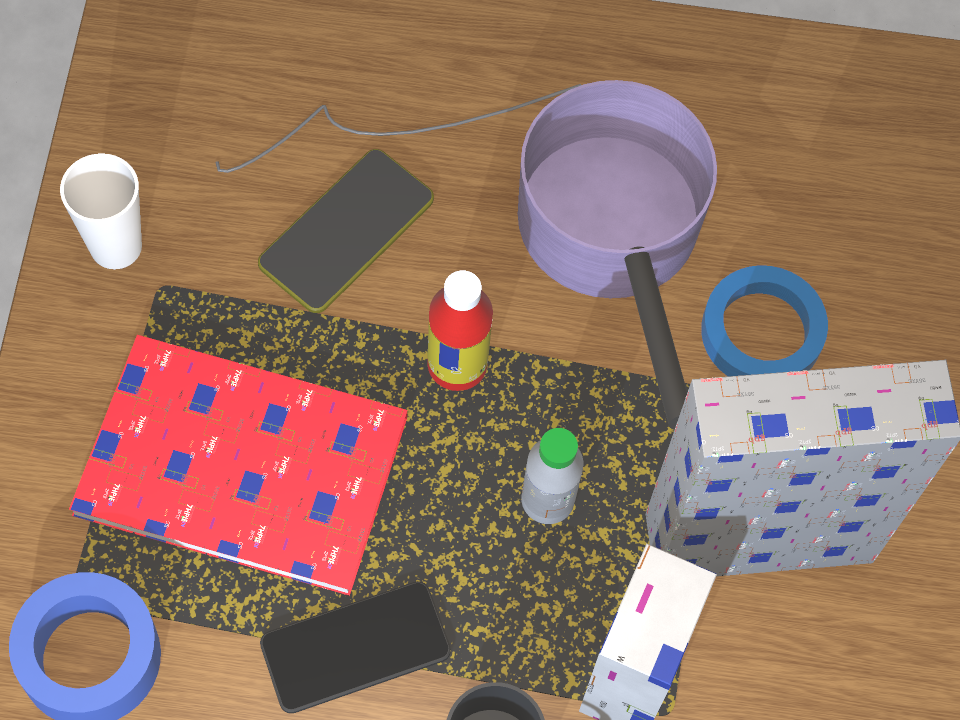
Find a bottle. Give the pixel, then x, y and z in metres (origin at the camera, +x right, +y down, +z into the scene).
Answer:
[552, 477], at (0.058, 0.094, 1.611)

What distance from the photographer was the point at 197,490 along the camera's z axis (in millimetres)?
1682

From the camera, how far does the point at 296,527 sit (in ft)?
5.487

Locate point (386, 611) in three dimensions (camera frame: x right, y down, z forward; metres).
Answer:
(-0.077, 0.207, 1.656)

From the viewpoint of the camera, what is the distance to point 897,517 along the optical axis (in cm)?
158.7

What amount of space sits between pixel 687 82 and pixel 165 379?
0.563 m

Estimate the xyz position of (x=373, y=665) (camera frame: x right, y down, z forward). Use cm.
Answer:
(-8.7, 24.9, 163.8)

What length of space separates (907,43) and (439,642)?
737mm

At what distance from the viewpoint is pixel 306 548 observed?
1.666 m

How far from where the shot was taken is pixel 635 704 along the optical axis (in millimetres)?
1549

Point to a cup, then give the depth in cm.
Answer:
[102,198], 175.7 cm

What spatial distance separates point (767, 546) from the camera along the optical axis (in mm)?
1624

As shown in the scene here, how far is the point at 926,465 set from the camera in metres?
1.478

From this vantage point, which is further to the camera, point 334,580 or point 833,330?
point 833,330

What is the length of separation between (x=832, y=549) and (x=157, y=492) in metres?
0.561

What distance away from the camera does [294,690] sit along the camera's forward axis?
162.7cm

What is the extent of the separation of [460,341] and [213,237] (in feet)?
0.932

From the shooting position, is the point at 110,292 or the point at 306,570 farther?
the point at 110,292

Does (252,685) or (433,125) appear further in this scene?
(433,125)
